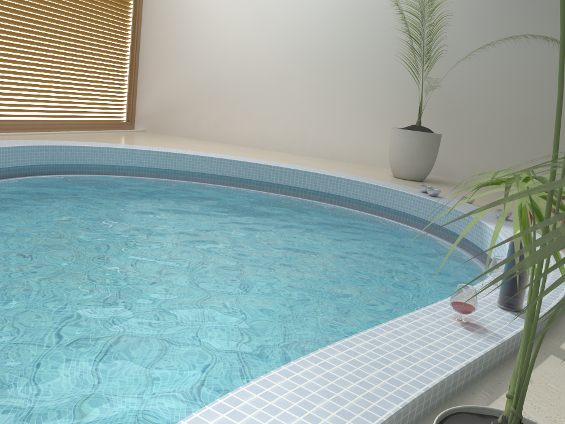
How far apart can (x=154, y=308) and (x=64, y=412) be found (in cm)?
93

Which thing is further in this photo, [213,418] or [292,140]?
[292,140]

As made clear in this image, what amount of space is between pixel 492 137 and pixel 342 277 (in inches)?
201

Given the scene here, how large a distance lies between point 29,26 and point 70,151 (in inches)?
99.9

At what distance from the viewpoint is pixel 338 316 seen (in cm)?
290

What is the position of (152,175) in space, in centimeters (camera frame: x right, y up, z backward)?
(-154, 43, -645)

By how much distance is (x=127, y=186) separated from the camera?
5.72m

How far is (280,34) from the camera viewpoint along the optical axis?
844cm

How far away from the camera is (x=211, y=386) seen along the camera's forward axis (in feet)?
6.79

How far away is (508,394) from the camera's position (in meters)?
0.89

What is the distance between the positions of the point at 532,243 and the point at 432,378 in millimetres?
1238

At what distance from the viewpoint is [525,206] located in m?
1.16

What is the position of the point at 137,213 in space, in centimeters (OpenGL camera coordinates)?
(-123, -2, -460)

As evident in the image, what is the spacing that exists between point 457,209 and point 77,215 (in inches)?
126

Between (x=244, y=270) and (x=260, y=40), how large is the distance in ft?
19.5

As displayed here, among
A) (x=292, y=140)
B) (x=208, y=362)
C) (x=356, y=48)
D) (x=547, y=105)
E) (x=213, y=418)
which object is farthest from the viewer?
(x=292, y=140)

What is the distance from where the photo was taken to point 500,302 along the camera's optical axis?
7.58 ft

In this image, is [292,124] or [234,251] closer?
[234,251]

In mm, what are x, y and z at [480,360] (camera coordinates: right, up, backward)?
(659, -494, -1811)

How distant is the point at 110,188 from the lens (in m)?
5.54

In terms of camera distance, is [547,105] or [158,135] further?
[158,135]

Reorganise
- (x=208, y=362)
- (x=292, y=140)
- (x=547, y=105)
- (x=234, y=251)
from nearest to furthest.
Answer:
(x=208, y=362) → (x=234, y=251) → (x=547, y=105) → (x=292, y=140)

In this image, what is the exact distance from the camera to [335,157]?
8472 millimetres
